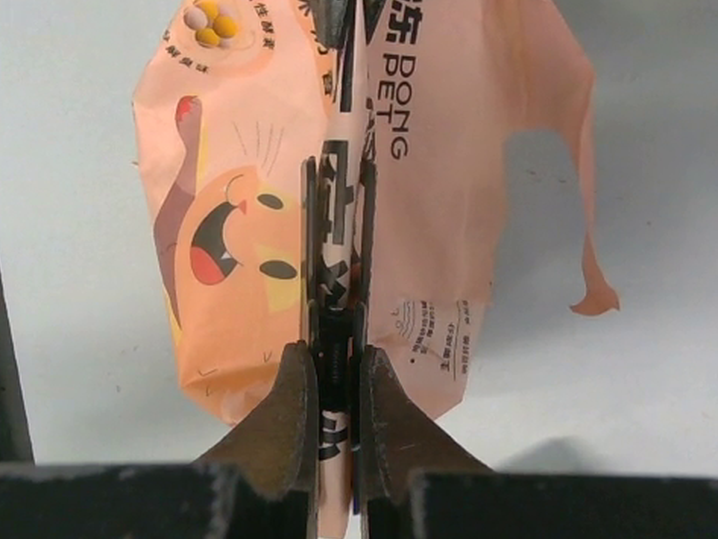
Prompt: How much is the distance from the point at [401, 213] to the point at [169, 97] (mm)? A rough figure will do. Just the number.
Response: 92

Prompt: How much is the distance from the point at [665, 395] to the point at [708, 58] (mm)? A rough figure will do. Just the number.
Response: 169

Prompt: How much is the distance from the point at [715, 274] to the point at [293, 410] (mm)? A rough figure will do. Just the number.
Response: 280

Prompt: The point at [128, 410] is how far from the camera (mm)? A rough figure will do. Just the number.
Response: 322

